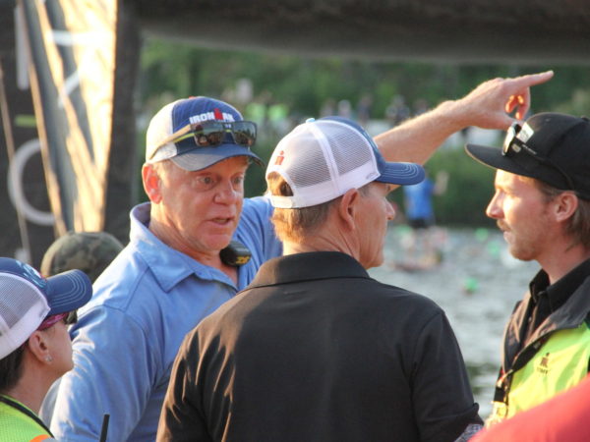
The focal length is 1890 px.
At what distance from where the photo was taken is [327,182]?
4426mm

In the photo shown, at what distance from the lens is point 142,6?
350 inches

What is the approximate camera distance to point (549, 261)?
5.59 m

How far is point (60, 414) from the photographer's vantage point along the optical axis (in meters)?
5.13

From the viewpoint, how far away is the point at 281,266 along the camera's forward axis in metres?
4.46

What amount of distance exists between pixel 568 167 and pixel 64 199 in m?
4.62

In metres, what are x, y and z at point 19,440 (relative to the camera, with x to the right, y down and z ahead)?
(-0.61, 0.48, 4.15)

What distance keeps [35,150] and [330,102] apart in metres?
60.7

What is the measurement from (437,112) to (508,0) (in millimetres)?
1561

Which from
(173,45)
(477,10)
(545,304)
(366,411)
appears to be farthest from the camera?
(173,45)

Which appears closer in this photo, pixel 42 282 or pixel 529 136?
pixel 42 282

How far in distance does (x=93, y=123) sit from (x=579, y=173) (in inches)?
158

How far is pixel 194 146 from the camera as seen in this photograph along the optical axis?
5.70 m

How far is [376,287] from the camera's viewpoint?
4.30m

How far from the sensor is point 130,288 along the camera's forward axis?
5375 millimetres

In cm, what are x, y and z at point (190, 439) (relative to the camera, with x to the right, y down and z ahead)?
(-25, 52, 452)

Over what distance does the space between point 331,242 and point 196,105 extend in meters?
1.49

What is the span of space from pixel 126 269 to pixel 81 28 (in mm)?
3788

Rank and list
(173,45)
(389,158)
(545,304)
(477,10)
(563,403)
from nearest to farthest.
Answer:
(563,403), (545,304), (389,158), (477,10), (173,45)

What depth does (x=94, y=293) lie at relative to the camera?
17.9 feet

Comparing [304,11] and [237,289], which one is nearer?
[237,289]

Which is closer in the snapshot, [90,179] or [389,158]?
[389,158]

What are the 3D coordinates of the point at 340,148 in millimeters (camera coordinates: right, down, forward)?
(109, -172, 4508)
